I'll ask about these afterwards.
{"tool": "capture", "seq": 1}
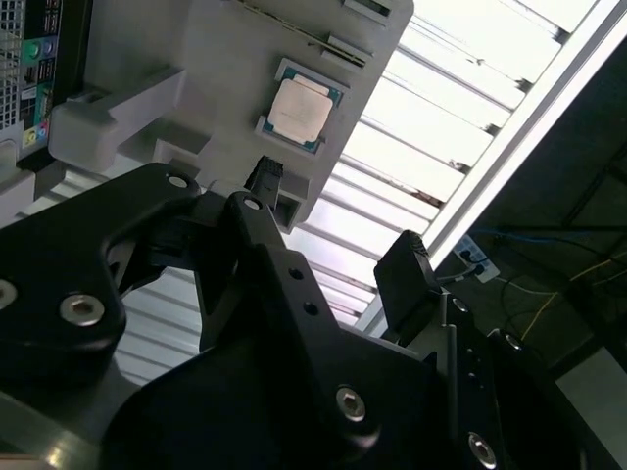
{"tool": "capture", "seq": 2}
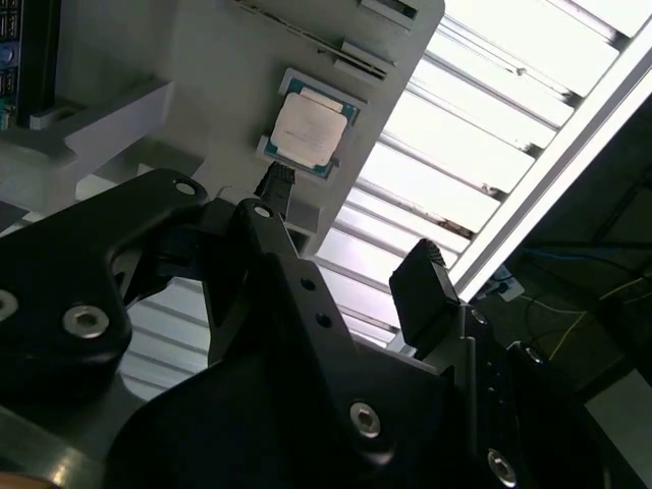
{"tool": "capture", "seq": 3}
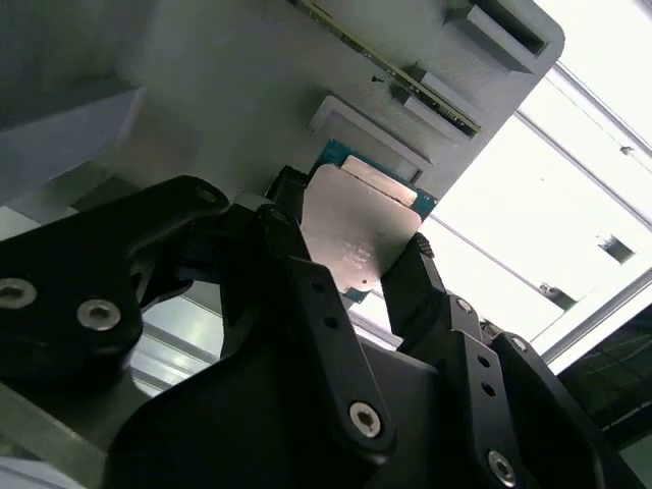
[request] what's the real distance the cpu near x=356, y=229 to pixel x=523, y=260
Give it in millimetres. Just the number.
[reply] 125
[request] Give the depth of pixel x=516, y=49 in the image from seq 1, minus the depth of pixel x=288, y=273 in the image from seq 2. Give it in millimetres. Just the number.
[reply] 207
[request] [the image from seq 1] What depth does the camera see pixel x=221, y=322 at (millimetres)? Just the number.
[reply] 97
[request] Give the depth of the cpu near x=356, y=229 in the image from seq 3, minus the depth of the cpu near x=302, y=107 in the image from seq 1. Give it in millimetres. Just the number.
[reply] -156
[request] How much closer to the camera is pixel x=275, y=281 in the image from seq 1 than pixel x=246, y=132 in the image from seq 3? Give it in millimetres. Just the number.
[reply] 101
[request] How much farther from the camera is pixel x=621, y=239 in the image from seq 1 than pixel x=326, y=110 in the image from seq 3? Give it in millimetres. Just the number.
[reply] 1088
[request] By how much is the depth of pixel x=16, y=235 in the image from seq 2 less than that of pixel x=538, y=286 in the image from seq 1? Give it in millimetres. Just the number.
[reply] 1334
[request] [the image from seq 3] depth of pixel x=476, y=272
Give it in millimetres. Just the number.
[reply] 226
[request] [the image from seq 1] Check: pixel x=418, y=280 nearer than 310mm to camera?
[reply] Yes.
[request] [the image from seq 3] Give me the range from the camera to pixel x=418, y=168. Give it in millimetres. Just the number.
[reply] 181
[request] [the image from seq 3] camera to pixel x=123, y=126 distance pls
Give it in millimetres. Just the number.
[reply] 179
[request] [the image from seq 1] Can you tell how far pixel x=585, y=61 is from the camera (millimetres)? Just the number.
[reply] 292
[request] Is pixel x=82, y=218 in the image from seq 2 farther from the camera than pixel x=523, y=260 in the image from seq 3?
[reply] No.
